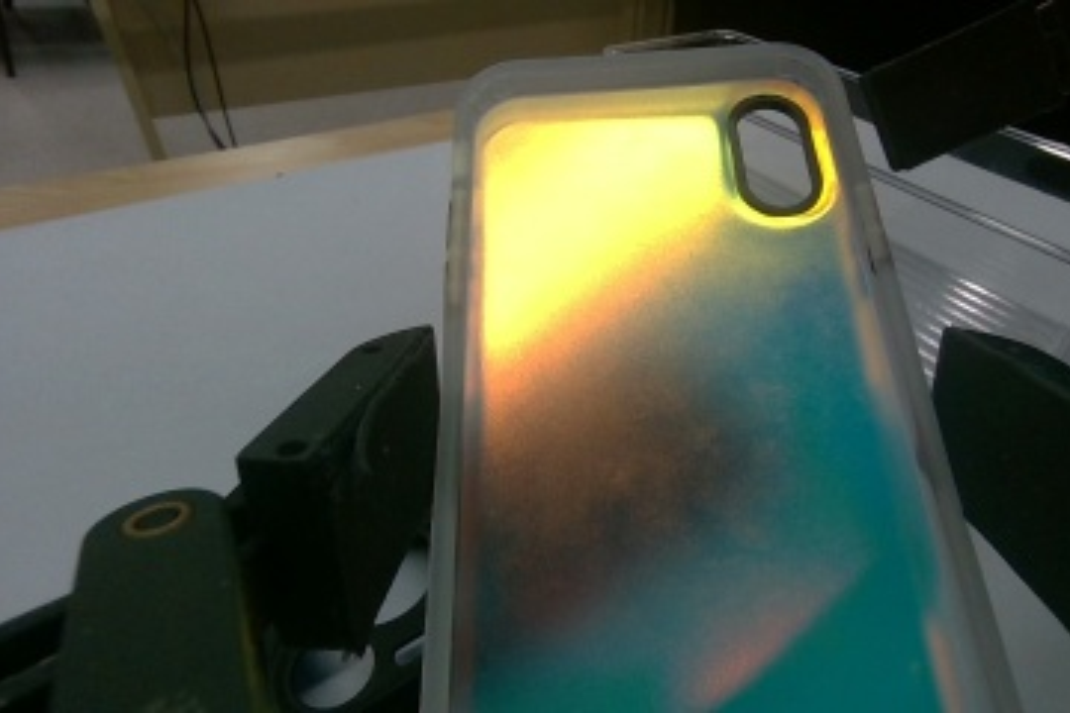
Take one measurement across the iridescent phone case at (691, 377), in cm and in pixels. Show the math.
Physical size ≈ 6.6 cm
Edge pixels: (444, 380), (920, 376)
Apparent size = √((920 − 444)² + (380 − 376)²) = 476 px
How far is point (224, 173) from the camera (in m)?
0.40
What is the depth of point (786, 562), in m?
0.08
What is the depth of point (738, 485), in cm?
8.4
